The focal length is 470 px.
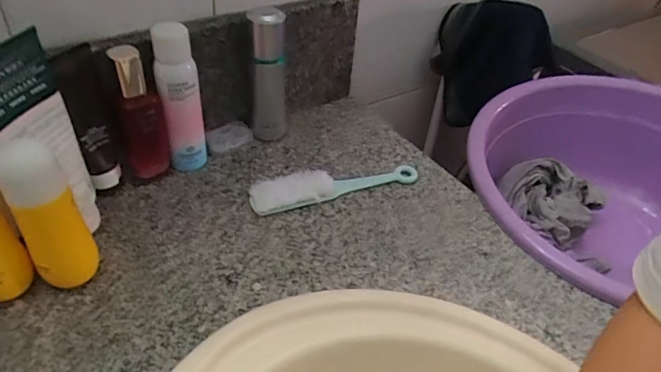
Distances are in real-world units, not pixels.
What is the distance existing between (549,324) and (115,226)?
45.3 centimetres

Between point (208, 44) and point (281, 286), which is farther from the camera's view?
point (208, 44)

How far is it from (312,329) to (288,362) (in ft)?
0.11

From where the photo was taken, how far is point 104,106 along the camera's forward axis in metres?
0.48

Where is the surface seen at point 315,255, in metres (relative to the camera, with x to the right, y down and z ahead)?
(-0.015, 0.073, 0.494)

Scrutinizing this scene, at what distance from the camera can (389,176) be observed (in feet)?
1.92

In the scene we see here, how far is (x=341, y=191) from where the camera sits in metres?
0.56

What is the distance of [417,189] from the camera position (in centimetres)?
57.8

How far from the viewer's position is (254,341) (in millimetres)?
408

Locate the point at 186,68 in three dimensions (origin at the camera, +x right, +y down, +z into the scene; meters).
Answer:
(-0.152, -0.125, 0.499)

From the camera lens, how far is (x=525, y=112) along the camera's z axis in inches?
28.72

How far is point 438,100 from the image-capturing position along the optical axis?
839mm

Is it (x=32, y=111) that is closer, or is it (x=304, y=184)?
(x=32, y=111)

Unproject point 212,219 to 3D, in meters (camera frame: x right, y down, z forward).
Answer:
(-0.131, 0.037, 0.520)

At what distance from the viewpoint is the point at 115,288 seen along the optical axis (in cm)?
44.6

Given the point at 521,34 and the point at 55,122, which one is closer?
the point at 55,122

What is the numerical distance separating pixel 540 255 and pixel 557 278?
0.03 meters

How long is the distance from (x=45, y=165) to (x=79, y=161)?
101 millimetres

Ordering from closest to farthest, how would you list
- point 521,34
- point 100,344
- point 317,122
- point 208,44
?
point 100,344
point 208,44
point 317,122
point 521,34

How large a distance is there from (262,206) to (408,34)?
0.51 meters

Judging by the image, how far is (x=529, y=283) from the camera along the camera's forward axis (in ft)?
1.60

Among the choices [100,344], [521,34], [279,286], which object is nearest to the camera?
[100,344]

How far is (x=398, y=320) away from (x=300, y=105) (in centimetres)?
35.9
